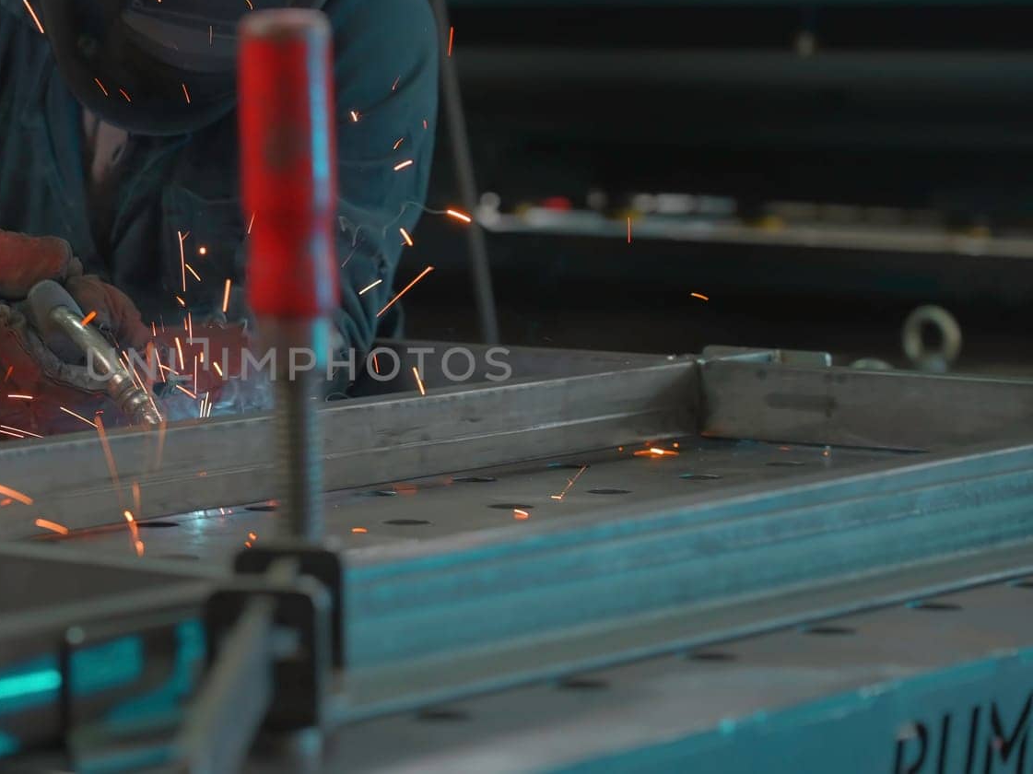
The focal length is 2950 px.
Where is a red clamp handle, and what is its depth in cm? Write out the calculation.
Position in the image: (288, 162)
Edges: (283, 8), (295, 315)
Size in pixels = √((295 - 283)² + (315 - 8)²) = 307 px
Physical size ≈ 14.1 cm
Depth = focal length · physical size / size in pixels = 2950 · 14.1 / 307 = 135.5 cm
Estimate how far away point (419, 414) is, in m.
1.957
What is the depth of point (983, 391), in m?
2.021
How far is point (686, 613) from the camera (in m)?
1.553
